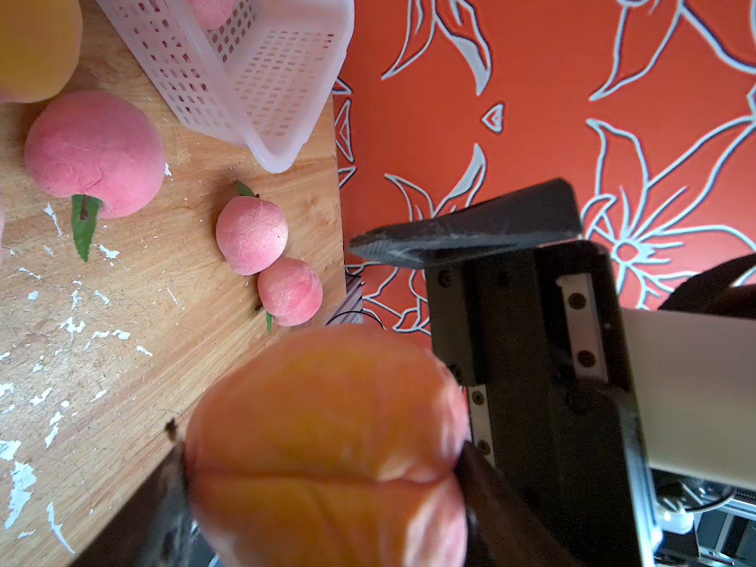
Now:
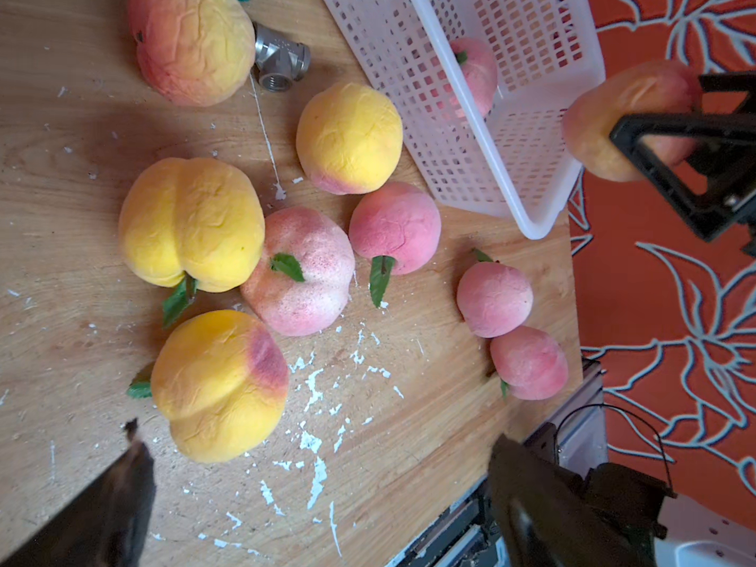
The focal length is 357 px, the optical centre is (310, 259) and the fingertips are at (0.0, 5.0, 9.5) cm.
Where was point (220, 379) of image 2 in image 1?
out of view
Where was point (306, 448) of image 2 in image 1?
out of view
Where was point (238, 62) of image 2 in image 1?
out of view
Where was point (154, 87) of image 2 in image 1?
out of view
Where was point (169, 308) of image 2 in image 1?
out of view
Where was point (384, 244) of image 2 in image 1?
[73, 179]
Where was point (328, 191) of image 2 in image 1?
out of view
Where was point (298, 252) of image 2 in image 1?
out of view
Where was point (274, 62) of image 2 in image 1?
out of view
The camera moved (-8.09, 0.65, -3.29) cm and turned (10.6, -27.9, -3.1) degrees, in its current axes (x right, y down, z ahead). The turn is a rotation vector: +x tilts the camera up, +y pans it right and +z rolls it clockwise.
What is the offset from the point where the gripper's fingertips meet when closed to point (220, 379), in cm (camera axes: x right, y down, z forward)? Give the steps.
Match in image 1: out of view, so can't triangulate
Depth ≈ 18.7 cm
Right of the camera ≈ -4.7 cm
Down from the camera ≈ 5.9 cm
From the fingertips = (right, down, depth) − fingertips = (-4.7, 5.9, 18.7) − (0.0, 5.0, 9.5) = (-4.7, 0.9, 9.2) cm
Between the fingers? no
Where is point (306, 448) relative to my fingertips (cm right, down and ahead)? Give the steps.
Match in image 1: out of view, so can't triangulate
Depth ≈ 29.7 cm
Right of the camera ≈ -0.3 cm
Down from the camera ≈ 14.8 cm
From the fingertips = (right, down, depth) − fingertips = (-0.3, 14.8, 29.7) − (0.0, 5.0, 9.5) = (-0.3, 9.8, 20.2) cm
Between the fingers? no
